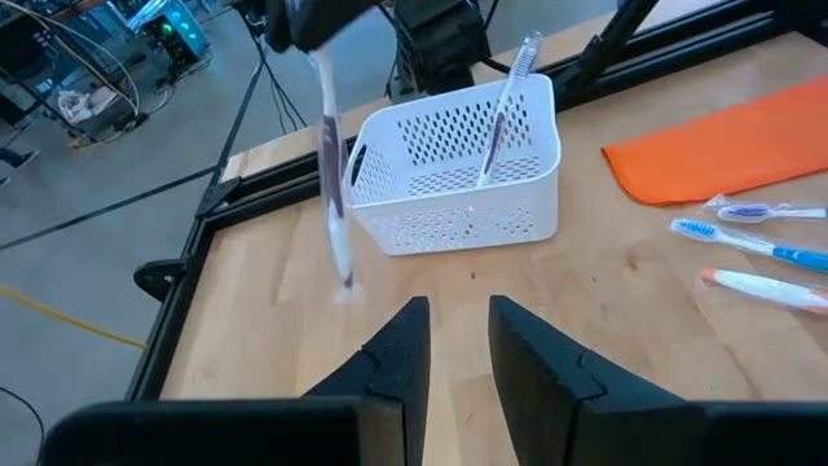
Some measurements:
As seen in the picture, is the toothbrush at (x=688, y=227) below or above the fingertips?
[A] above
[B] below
A
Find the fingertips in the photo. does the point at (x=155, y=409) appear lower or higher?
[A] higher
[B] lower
B
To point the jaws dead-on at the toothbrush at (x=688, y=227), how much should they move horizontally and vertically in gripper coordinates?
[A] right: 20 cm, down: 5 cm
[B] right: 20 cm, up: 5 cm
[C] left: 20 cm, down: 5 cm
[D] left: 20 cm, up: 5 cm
A
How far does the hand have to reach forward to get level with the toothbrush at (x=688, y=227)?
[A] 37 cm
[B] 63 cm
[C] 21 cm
C
